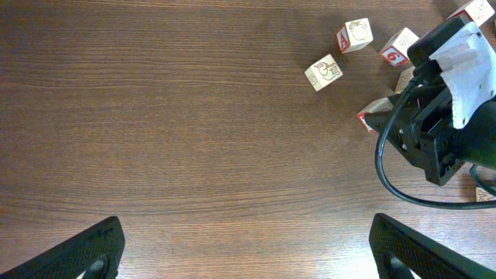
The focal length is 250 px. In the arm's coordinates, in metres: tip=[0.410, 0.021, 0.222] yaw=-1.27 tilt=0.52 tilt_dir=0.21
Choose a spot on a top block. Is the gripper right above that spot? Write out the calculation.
Top block: pixel (353, 35)
Going straight down, the gripper lands at: (238, 176)
Offset right in the picture ≈ 0.139 m
Offset up in the picture ≈ 0.178 m
Picture right, in the arm's axes = (cos(yaw), sin(yaw)) = (cos(-1.27), sin(-1.27)) = (0.296, -0.955)
Picture up, in the arm's axes = (-sin(yaw), cos(yaw)) = (0.955, 0.296)
Move = offset right * picture right + offset up * picture up = 0.139 * (0.296, -0.955) + 0.178 * (0.955, 0.296) = (0.211, -0.080) m
Goal = tip + move = (0.410, 0.021) + (0.211, -0.080) = (0.621, -0.059) m
Length of the move = sqrt(0.211^2 + (-0.080)^2) = 0.226 m
Lined up (within 0.02 m)? 0.226 >= 0.02, so no
